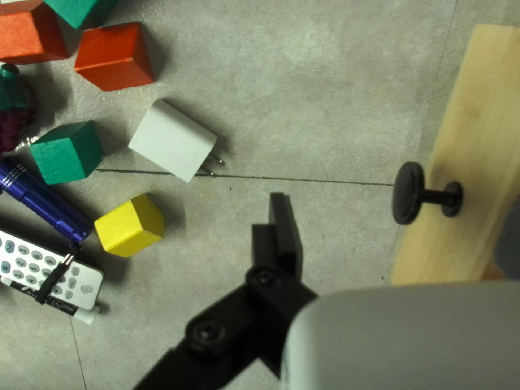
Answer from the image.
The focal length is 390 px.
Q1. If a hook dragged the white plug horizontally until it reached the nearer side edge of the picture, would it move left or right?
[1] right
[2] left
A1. 2

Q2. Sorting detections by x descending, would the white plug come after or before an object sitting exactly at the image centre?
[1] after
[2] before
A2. 1

